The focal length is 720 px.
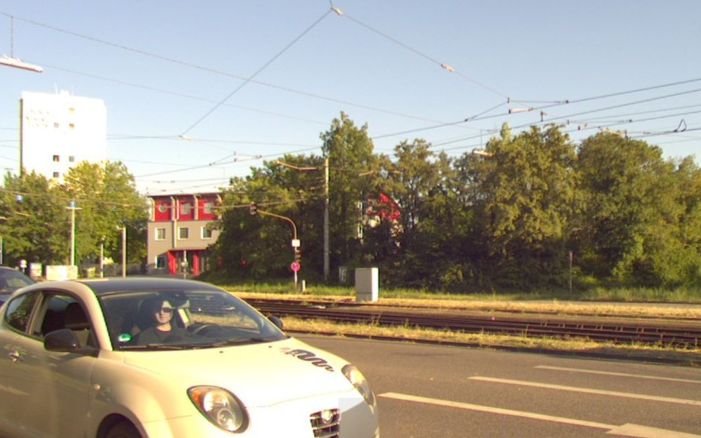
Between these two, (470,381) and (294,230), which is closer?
(470,381)

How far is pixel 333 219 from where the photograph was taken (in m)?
66.5

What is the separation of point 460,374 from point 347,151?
173 ft

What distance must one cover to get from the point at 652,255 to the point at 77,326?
48.8 metres

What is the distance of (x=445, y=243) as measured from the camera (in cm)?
5189

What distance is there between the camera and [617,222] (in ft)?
154

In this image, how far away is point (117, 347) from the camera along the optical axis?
4.62m

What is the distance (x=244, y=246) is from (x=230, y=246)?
6.02 m

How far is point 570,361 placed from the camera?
11723 millimetres

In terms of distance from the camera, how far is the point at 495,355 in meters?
12.6

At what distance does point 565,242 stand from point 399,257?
18.1m

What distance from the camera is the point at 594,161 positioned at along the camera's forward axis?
4970 cm

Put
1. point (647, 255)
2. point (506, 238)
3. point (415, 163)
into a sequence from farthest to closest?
point (415, 163), point (647, 255), point (506, 238)

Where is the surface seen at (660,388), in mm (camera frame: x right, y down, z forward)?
(3904, 2056, 8609)

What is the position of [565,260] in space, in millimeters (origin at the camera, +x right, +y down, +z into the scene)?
(14313, 2640, 46383)

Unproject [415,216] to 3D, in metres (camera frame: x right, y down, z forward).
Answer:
(5.22, -0.17, 56.16)

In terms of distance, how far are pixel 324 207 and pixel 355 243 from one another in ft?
15.1

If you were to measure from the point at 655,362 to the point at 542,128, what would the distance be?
3750 centimetres

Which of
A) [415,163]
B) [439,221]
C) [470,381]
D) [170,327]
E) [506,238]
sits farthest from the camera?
[439,221]

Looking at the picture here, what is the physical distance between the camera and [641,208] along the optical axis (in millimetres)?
45695

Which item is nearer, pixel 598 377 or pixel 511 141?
pixel 598 377

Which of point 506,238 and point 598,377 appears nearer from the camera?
point 598,377

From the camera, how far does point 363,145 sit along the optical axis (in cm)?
6241
